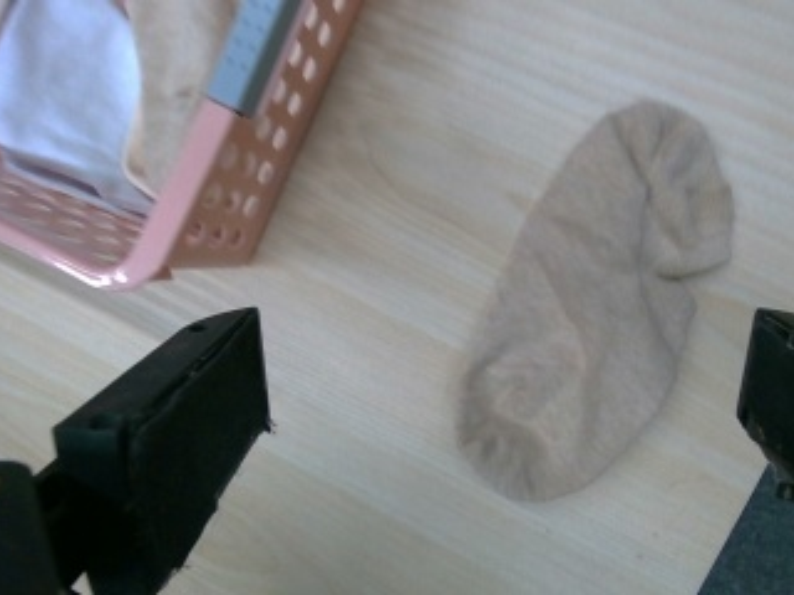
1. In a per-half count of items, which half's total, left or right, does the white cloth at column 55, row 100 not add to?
right
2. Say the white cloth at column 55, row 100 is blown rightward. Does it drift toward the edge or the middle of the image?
the middle
